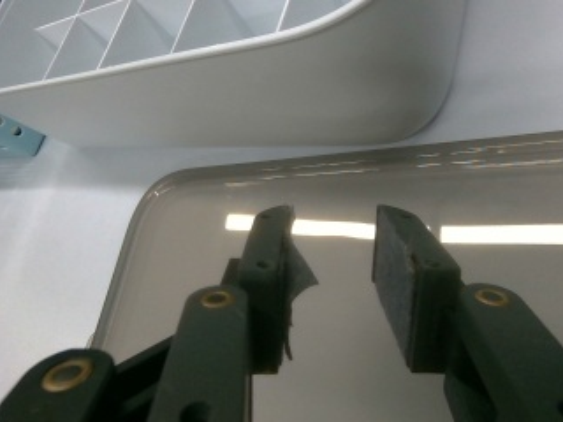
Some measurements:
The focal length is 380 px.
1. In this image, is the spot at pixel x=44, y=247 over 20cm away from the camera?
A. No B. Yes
B. Yes
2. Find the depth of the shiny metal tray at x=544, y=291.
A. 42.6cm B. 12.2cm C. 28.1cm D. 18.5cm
B. 12.2cm
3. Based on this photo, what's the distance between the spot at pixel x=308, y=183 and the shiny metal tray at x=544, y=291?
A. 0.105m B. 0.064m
A. 0.105m
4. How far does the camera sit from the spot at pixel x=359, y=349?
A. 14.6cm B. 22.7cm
A. 14.6cm
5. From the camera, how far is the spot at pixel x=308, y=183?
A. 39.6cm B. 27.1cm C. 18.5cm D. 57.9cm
C. 18.5cm
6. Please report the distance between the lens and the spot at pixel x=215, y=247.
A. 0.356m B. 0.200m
B. 0.200m
